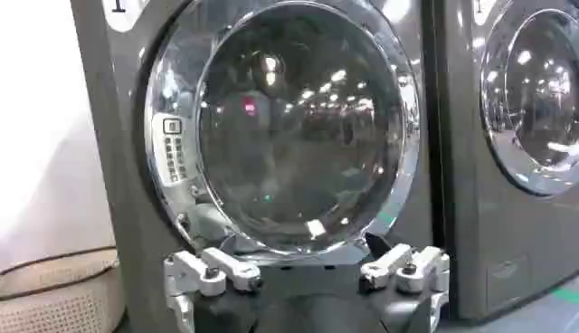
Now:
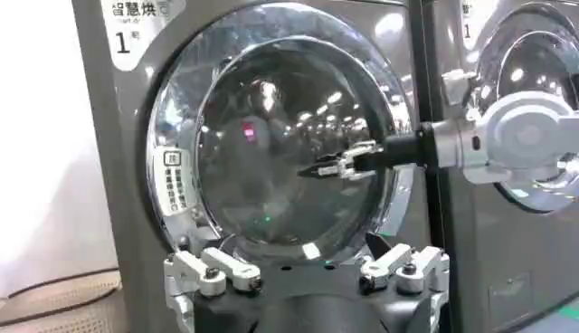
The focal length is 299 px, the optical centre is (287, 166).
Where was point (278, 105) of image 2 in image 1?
[280, 80]
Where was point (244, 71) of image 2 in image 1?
[246, 40]
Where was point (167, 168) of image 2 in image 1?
[167, 137]
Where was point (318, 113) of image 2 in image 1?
[322, 91]
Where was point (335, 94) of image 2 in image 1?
[340, 70]
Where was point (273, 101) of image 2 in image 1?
[275, 76]
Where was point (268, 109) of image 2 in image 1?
[269, 84]
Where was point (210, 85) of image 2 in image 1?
[209, 55]
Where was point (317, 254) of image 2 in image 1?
[322, 231]
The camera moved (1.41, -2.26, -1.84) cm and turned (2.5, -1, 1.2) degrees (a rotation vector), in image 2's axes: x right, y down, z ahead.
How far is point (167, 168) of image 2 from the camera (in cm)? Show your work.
Match in image 1: (167, 137)
Lens distortion: small
Corrected for the turn = (167, 137) rotated by (-2.5, 1, -1.2) degrees = (173, 153)
Shift in y = 153 - 168 = -15 px
Pixels from centre = 153 - 166 = -13 px
Depth = (focal length · move down - pixels from centre · move ahead) / shift = (299 · (-2.26) - (-13) · (-1.84)) / (-15) = (-675.74 - 23.92) / (-15) = -699.66 / (-15) = 46.6 cm
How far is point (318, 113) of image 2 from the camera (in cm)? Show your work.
Match in image 1: (322, 91)
Lens distortion: small
Corrected for the turn = (322, 91) rotated by (-2.5, 1, -1.2) degrees = (325, 104)
Shift in y = 104 - 113 = -9 px, too small to triangulate
Depth by eye ≈ 62.5 cm
